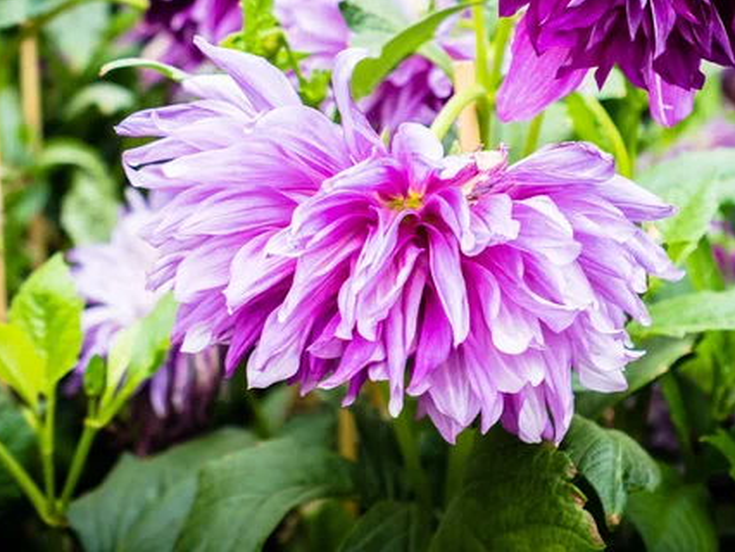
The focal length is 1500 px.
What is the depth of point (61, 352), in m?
0.518
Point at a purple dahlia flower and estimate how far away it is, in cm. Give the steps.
Location: (389, 254)
Endpoints: (130, 171), (647, 316)
Size in pixels = √((647 - 130)² + (316 - 171)²) = 537 px
Physical size ≈ 14.8 cm
Depth = focal length × physical size / size in pixels = 1500 × 14.8 / 537 = 41.3 cm
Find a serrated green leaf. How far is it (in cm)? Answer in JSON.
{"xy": [727, 169], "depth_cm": 55.2}
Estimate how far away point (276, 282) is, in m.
0.413
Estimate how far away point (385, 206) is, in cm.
41.9
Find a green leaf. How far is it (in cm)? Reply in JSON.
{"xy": [14, 16], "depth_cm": 59.2}
